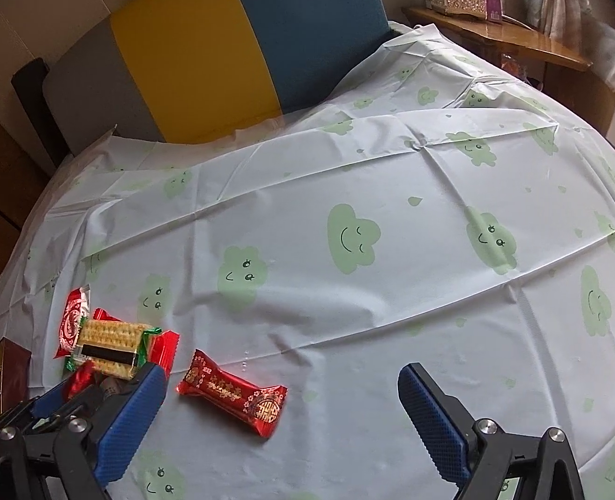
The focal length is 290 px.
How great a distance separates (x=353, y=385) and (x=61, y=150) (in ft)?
4.055

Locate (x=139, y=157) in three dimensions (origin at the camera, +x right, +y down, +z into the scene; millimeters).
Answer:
(-422, -251, 620)

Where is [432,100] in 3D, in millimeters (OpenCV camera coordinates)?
(236, -283, 447)

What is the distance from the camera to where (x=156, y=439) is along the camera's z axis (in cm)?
16.3

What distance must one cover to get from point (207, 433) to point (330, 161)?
273 millimetres

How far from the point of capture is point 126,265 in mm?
273

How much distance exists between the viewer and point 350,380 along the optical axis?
17.1cm

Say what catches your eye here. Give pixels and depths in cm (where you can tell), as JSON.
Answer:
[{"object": "white cloth", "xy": [377, 189], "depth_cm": 25.8}, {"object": "wooden shelf", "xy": [494, 35]}, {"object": "cracker pack", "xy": [109, 340], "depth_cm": 18.4}]

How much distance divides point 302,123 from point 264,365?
0.529 m

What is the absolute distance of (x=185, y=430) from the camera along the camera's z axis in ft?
0.545

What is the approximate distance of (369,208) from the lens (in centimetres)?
24.8

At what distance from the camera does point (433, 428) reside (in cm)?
7.3

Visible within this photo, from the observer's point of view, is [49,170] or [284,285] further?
[49,170]

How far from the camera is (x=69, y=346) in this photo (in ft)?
0.684

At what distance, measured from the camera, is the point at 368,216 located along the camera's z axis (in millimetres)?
243

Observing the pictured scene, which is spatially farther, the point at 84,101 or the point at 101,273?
the point at 84,101

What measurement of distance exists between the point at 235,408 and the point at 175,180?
11.64 inches

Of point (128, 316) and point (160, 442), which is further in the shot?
point (128, 316)
